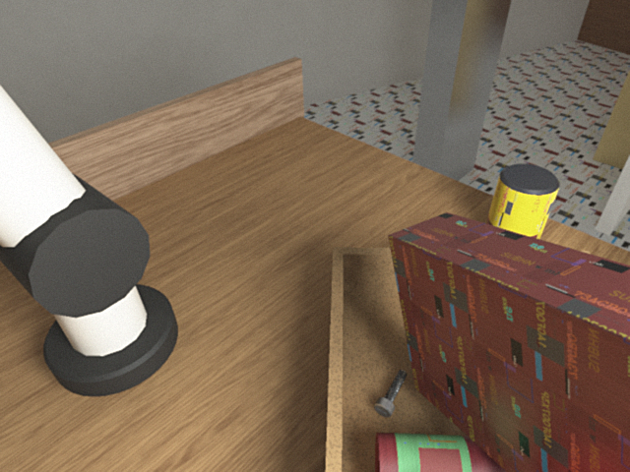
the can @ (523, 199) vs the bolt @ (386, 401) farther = the can
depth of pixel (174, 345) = 53 centimeters
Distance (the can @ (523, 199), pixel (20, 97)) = 249 centimeters
